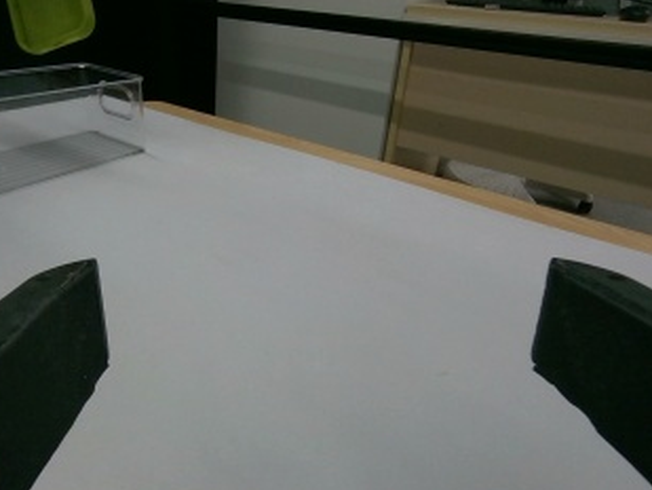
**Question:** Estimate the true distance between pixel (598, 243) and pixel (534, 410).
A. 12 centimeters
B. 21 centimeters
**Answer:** B

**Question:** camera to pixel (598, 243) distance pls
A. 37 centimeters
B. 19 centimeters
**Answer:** A

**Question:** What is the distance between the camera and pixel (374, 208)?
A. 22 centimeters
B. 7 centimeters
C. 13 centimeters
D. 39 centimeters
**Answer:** D

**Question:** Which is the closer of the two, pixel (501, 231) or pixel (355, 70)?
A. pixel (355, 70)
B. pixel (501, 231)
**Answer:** B

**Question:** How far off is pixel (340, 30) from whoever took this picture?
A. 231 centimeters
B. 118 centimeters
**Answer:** B

